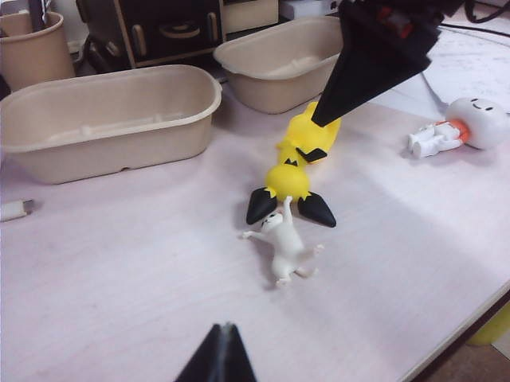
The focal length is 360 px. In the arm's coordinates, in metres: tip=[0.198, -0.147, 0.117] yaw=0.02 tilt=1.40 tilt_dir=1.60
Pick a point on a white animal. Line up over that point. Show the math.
White animal: pixel (284, 242)
Where the gripper would land: below the picture
Gap right in the picture ~ 0.019 m
Gap up in the picture ~ 0.107 m
Picture right, in the arm's axes = (cos(yaw), sin(yaw)) = (cos(0.02), sin(0.02)) = (1.000, 0.020)
Picture up, in the arm's axes = (-sin(yaw), cos(yaw)) = (-0.020, 1.000)
Move = gap right * picture right + gap up * picture up = 0.019 * (1.000, 0.020) + 0.107 * (-0.020, 1.000) = (0.017, 0.107) m
Target = tip + move = (0.198, -0.147) + (0.017, 0.107) = (0.215, -0.040) m
Length of the move = sqrt(0.017**2 + 0.107**2) = 0.108 m
Lined up before the move (within 0.02 m)? 0.108 >= 0.02, so no
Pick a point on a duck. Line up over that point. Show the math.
Duck: pixel (312, 138)
Where the gripper would land: below the picture
Gap right in the picture ~ 0.044 m
Gap up in the picture ~ 0.196 m
Picture right, in the arm's axes = (cos(yaw), sin(yaw)) = (cos(0.02), sin(0.02)) = (1.000, 0.020)
Picture up, in the arm's axes = (-sin(yaw), cos(yaw)) = (-0.020, 1.000)
Move = gap right * picture right + gap up * picture up = 0.044 * (1.000, 0.020) + 0.196 * (-0.020, 1.000) = (0.040, 0.197) m
Target = tip + move = (0.198, -0.147) + (0.040, 0.197) = (0.238, 0.050) m
Length of the move = sqrt(0.040**2 + 0.197**2) = 0.201 m
Lined up before the move (within 0.02 m)? 0.201 >= 0.02, so no
